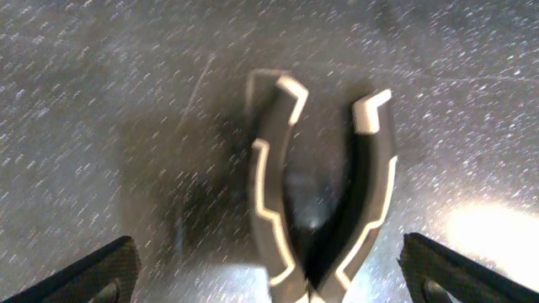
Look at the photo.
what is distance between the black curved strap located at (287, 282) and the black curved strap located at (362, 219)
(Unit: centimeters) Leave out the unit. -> 3.8
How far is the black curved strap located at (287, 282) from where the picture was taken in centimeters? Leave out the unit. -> 10.6
